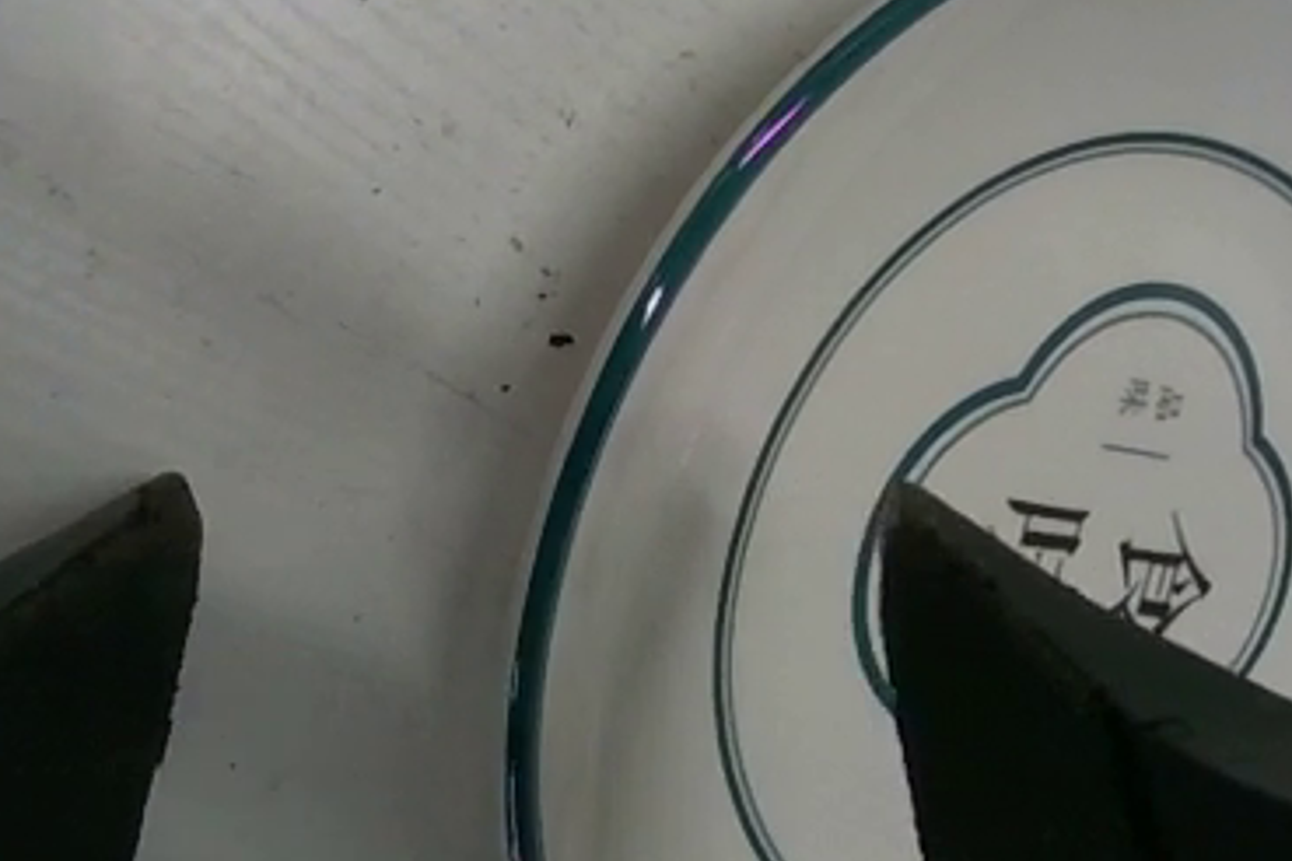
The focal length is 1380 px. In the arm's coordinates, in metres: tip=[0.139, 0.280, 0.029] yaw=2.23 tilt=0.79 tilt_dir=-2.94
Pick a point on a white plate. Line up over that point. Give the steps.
White plate: pixel (1171, 236)
Spot straight below the gripper: (481, 474)
Gap right in the picture ~ 0.110 m
Gap up in the picture ~ 0.024 m
Picture right, in the arm's axes = (cos(yaw), sin(yaw)) = (cos(2.23), sin(2.23)) = (-0.612, 0.790)
Picture up, in the arm's axes = (-sin(yaw), cos(yaw)) = (-0.790, -0.612)
Move = gap right * picture right + gap up * picture up = 0.110 * (-0.612, 0.790) + 0.024 * (-0.790, -0.612) = (-0.086, 0.072) m
New position = tip + move = (0.139, 0.280) + (-0.086, 0.072) = (0.053, 0.352) m
Distance to move = sqrt((-0.086)**2 + 0.072**2) = 0.112 m
Already lined up (within 0.02 m)? 0.112 >= 0.02, so no
